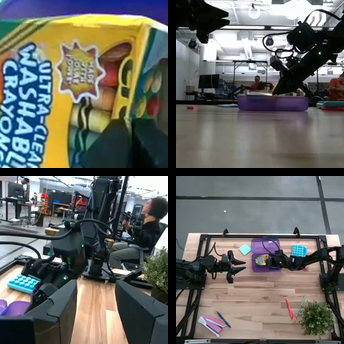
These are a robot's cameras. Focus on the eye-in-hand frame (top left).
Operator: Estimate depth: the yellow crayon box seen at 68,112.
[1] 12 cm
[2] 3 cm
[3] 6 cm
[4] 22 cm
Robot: [1]
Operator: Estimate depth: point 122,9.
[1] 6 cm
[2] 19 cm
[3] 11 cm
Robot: [2]
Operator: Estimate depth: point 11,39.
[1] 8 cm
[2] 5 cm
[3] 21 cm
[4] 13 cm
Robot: [4]
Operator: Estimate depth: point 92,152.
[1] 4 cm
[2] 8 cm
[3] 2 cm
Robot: [2]
